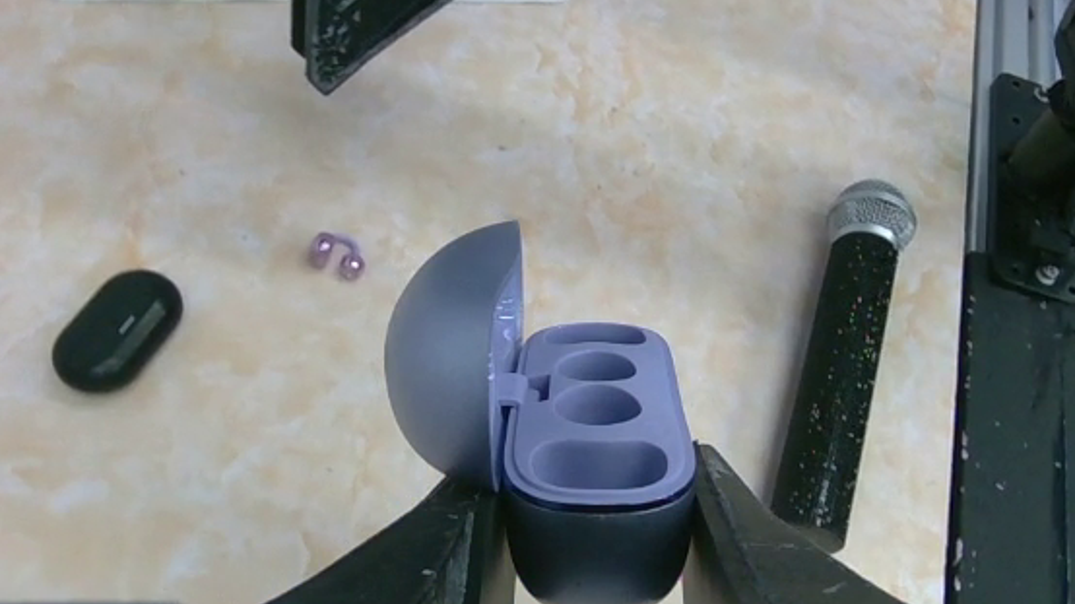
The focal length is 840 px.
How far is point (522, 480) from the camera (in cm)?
11.1
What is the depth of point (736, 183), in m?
0.54
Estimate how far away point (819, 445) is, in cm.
42.4
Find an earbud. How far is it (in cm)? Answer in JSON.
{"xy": [326, 239], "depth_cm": 44.4}
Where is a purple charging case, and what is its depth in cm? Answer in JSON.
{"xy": [544, 416], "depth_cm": 12.2}
